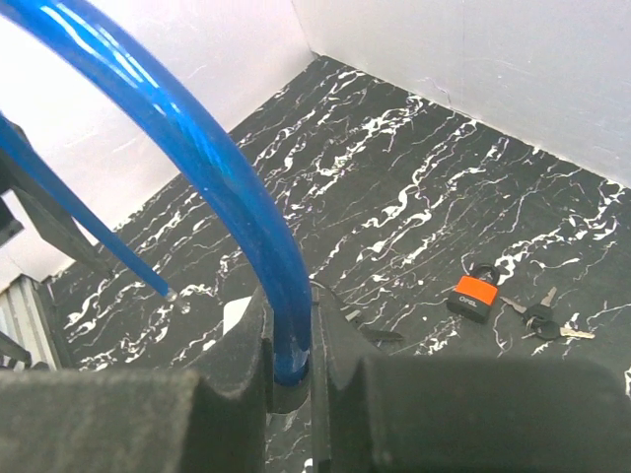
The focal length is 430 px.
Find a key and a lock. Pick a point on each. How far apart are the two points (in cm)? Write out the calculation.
Key: pixel (549, 330), depth ≈ 45.6 cm
Lock: pixel (471, 300), depth ≈ 48.2 cm
Gap in the image plane ≈ 8.0 cm
Depth gap = 48.2 − 45.6 = 2.6 cm
Distance = √(gap in the image plane² + depth gap²) = √(8.0² + 2.6²) = 8.4 cm
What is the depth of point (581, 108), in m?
0.498
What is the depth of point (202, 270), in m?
0.676
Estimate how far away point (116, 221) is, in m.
0.820
